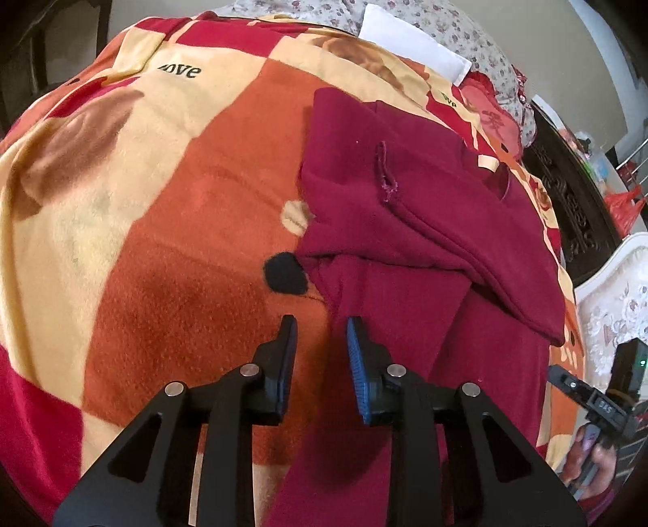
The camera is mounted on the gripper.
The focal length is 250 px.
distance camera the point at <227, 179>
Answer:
About 14.3 centimetres.
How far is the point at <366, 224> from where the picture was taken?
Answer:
About 15.2 centimetres.
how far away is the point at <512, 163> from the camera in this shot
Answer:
About 48.1 centimetres.
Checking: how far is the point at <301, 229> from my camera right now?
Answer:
About 15.6 centimetres.
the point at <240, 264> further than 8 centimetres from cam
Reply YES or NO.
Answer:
YES.
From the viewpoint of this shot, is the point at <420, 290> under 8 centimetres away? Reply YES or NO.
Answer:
NO.
